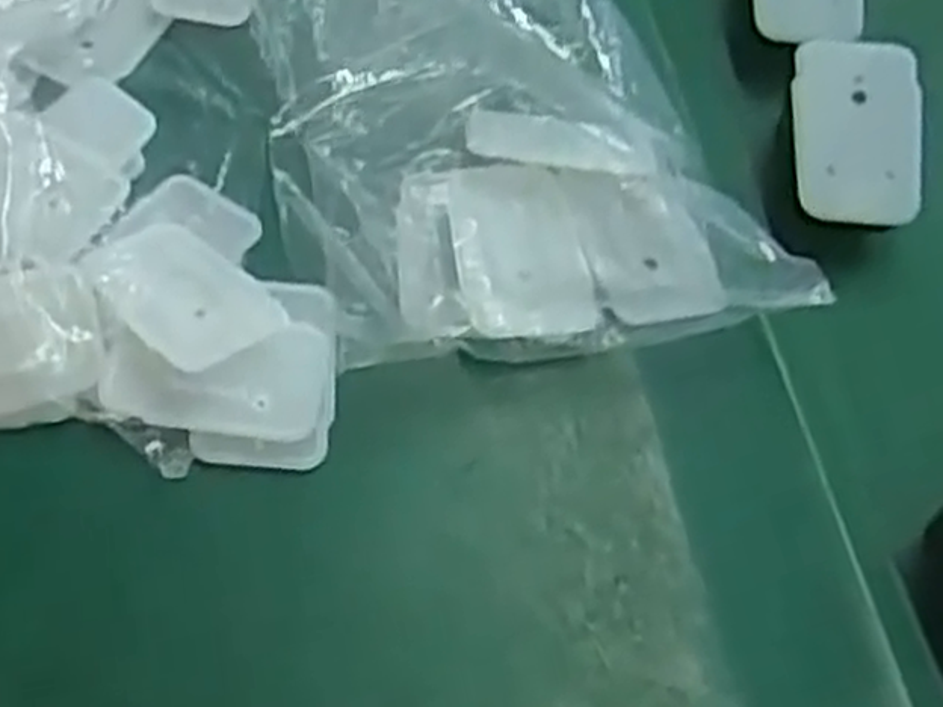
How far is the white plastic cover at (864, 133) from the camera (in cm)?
41.1
